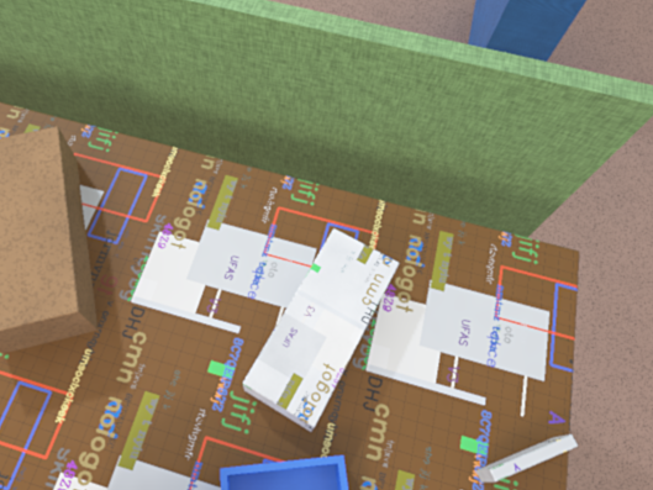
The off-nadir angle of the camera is 23°.
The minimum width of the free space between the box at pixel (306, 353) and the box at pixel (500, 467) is 12 centimetres.
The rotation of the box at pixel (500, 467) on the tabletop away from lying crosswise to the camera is 22°.
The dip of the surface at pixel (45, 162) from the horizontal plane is 0°.
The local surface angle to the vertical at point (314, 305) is 90°.
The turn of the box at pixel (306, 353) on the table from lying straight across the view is 62°.
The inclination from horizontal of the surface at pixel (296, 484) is 0°.
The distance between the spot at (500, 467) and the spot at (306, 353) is 16 centimetres.
